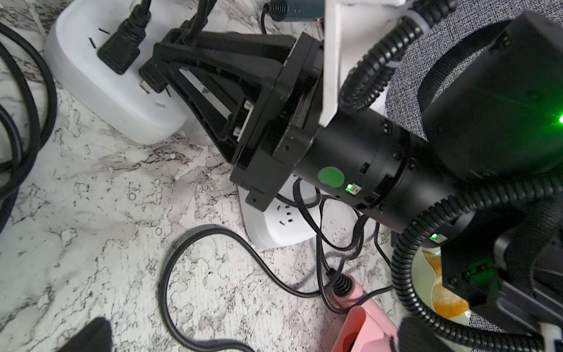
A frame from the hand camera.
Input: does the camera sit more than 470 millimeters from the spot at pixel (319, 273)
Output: no
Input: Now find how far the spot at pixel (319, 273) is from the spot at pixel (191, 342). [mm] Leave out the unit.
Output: 150
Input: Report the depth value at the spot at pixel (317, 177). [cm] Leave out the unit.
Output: 17.5
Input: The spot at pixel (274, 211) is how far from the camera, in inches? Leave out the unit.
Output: 10.8
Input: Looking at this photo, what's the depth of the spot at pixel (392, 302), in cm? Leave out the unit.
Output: 50.5
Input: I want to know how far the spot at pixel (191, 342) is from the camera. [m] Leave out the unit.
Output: 0.206
